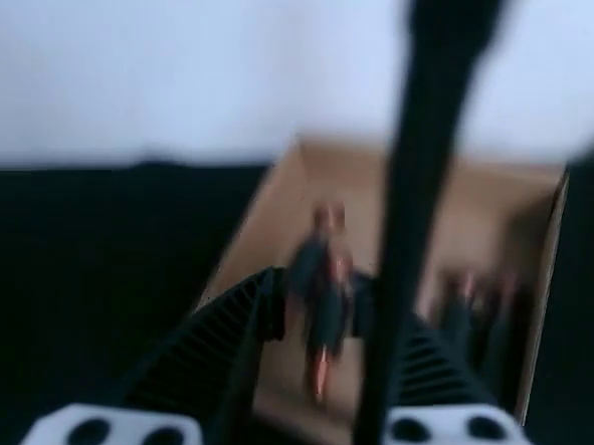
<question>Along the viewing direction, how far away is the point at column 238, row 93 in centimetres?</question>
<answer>29.6 cm</answer>
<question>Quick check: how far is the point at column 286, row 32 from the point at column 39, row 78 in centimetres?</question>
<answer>18.3 cm</answer>
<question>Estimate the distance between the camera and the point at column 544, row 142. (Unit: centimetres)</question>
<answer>26.3 cm</answer>
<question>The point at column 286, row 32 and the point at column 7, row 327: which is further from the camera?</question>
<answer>The point at column 7, row 327</answer>
